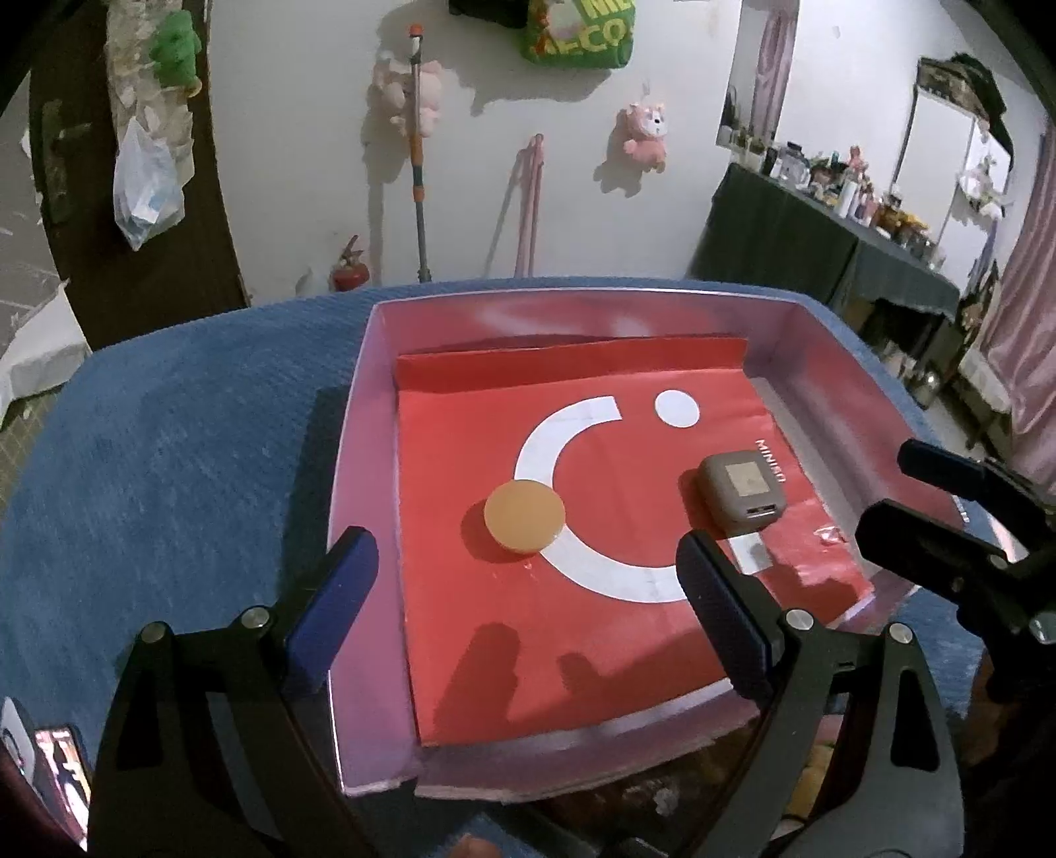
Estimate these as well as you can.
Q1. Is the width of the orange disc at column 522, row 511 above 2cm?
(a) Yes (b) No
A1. a

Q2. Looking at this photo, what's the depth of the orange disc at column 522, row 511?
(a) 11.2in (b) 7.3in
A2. b

